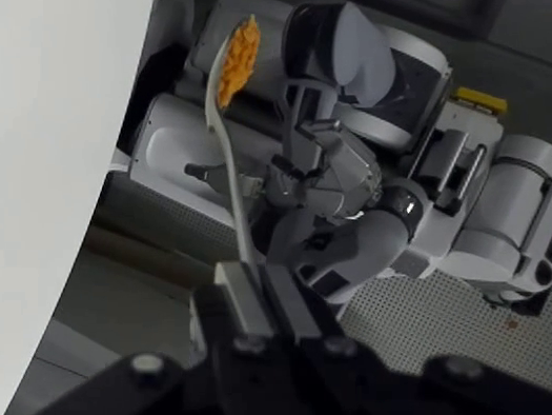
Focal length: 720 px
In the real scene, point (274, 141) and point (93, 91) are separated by 1.26 m, point to point.
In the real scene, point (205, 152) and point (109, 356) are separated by 0.82 m, point to point.
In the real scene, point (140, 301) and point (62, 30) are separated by 2.18 m, point to point.
